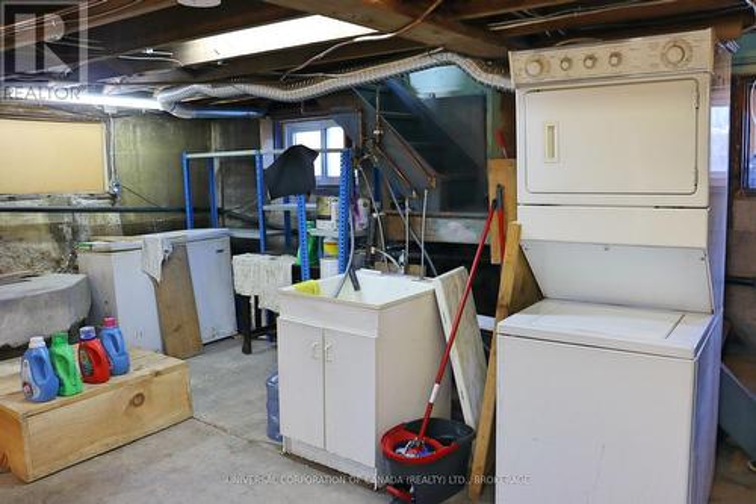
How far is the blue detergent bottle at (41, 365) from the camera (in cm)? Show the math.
Opposite edges: (30, 338), (48, 401)
Actual span ~ 31.2 cm
Span in the image = sqrt((48 - 30)**2 + (401 - 338)**2) = 66 px
Focal length ~ 630 px
Distance = focal length * actual span / span in the image = 630 * 31.2 / 66 = 297.8 cm
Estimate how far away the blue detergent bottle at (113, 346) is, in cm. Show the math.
Opposite edges: (106, 317), (123, 374)
Actual span ~ 32.4 cm
Span in the image = sqrt((123 - 106)**2 + (374 - 317)**2) = 59 px
Distance = focal length * actual span / span in the image = 630 * 32.4 / 59 = 346.0 cm
